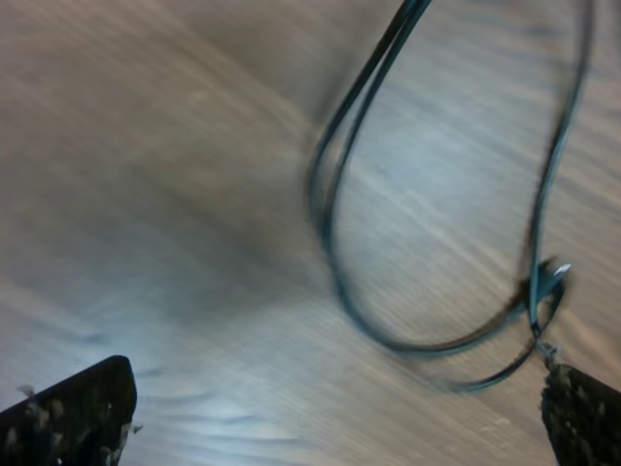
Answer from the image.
What distance separates the spot at pixel 582,62 from the spot at pixel 105,250 (millimetres)?
Answer: approx. 285 millimetres
So how far away from us is the spot at pixel 105,250 in this picture (millimetres)?
Answer: approx. 233 millimetres
I want to know how far the spot at pixel 145,117 is from the camera. (in millimetres)
Answer: approx. 220 millimetres
